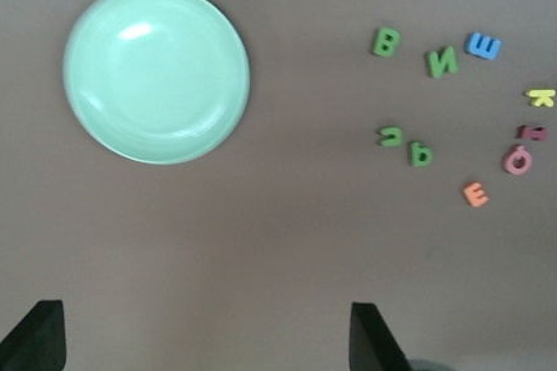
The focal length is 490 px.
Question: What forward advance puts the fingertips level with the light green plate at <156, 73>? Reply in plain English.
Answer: The gripper's remaining advance to be level with the light green plate at <156, 73> is 16.0 inches.

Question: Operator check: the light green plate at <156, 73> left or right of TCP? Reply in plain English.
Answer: The lateral correction needed for the light green plate at <156, 73> is to the left.

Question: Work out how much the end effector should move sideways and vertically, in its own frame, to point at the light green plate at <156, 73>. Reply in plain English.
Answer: Aligning the claw with the light green plate at <156, 73> in the gripper's own frame takes 3.3 inches to the left and 4.4 inches up.

